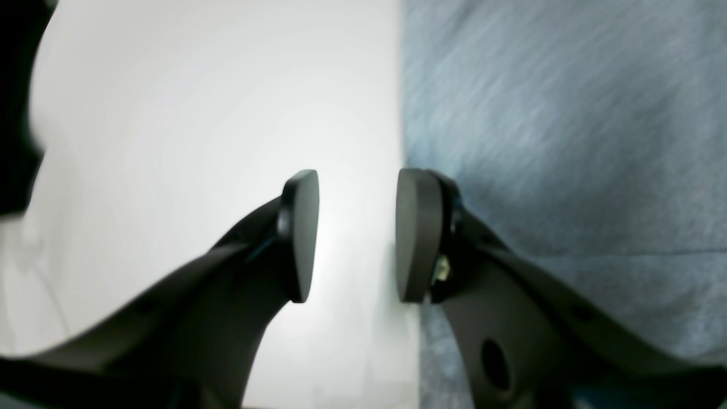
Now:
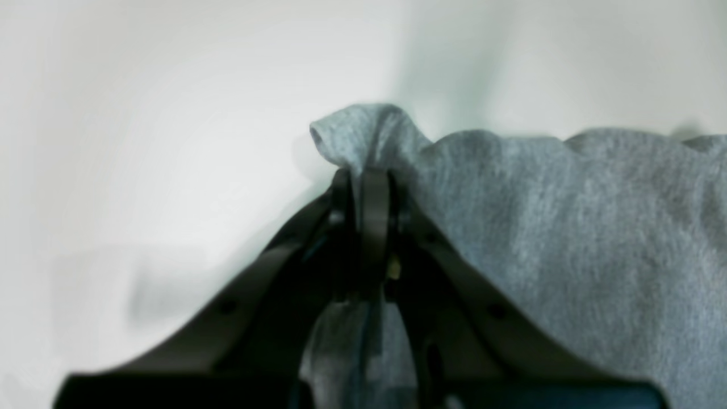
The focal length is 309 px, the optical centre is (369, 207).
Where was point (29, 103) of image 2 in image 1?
out of view
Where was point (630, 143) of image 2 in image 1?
out of view
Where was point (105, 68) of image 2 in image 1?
out of view
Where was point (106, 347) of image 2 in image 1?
[325, 82]
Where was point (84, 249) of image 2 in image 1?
[320, 25]
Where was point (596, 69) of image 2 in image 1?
out of view
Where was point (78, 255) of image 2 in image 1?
[316, 29]
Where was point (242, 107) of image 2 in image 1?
out of view
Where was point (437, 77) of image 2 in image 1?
out of view
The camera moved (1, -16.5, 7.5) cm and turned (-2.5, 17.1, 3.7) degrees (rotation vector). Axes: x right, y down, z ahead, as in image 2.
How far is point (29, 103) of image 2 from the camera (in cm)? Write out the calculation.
In image 1: out of view, so can't triangulate
Estimated depth ≈ 13.0 cm
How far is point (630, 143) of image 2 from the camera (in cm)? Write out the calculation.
In image 1: out of view, so can't triangulate
Estimated depth ≈ 15.8 cm
